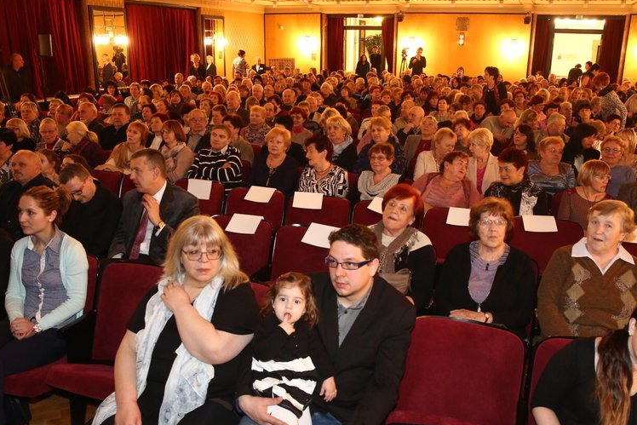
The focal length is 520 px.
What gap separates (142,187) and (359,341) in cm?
213

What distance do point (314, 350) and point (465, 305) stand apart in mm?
1132

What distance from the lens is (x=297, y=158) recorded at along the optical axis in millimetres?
6068

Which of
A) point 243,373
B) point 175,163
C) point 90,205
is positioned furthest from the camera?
point 175,163

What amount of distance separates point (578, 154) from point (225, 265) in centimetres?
484

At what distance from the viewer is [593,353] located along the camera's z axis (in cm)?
183

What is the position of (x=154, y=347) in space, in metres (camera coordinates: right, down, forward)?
(-0.69, 0.57, 2.20)

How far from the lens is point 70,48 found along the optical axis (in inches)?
492

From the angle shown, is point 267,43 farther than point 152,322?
Yes

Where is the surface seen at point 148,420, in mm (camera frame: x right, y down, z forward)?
(-698, 856, 2148)

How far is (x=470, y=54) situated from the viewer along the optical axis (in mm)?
17461

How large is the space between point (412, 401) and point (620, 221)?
1.36 metres

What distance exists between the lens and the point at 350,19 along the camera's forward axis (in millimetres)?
19088

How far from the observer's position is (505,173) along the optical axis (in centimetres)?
397

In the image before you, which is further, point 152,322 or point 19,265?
point 19,265

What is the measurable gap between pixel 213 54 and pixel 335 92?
7764mm

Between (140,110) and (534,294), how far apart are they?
254 inches

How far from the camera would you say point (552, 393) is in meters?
1.85

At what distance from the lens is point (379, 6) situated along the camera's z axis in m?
18.1

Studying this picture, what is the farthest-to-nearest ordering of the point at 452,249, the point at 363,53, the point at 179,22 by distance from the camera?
the point at 363,53 > the point at 179,22 > the point at 452,249

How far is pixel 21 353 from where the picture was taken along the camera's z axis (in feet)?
8.44

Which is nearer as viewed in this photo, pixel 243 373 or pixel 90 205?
pixel 243 373

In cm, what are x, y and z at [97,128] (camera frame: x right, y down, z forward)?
(-304, -116, 727)
